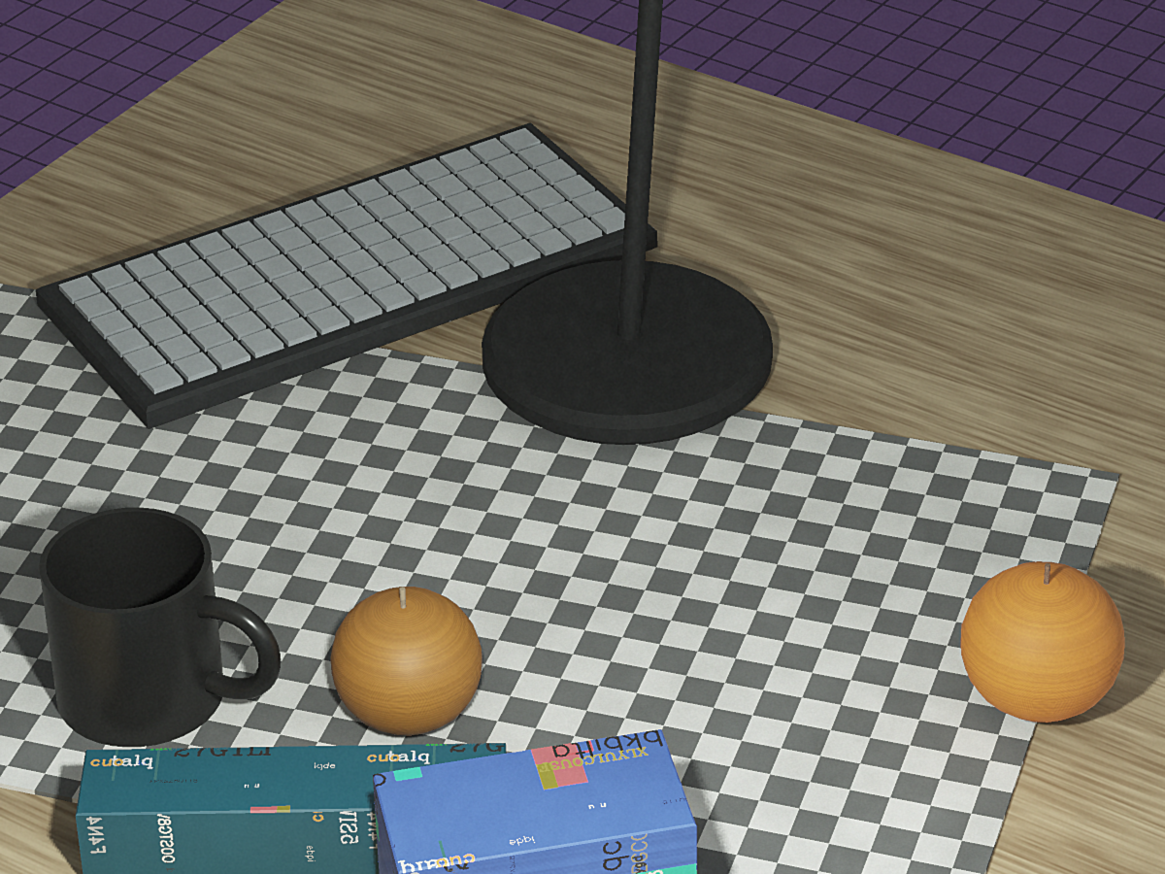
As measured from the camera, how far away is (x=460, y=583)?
5.869 feet

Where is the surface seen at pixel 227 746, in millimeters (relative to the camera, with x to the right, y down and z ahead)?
(-159, 138, 1697)

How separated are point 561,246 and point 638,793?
0.501m

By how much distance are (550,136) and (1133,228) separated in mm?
329

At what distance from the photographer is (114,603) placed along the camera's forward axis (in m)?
1.740

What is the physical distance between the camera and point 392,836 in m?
1.537

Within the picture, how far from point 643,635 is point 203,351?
308 mm

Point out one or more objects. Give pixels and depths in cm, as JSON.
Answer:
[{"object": "mug", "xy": [149, 648], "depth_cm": 166.6}, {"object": "keyboard", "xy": [336, 273], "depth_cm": 197.2}]

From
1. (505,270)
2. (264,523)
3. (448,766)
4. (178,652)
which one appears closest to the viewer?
(448,766)

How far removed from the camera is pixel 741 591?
1.780 metres

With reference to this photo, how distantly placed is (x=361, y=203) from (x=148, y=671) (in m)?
0.429

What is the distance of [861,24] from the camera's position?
366.8 centimetres

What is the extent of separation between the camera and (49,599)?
65.73 inches

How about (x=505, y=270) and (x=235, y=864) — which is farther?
(x=505, y=270)

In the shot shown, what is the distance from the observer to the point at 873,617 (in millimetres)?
1763

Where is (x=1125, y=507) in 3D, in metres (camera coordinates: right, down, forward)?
(0.262, 0.034, 1.831)

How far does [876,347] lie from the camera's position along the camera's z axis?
1943mm

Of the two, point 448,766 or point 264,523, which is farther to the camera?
point 264,523
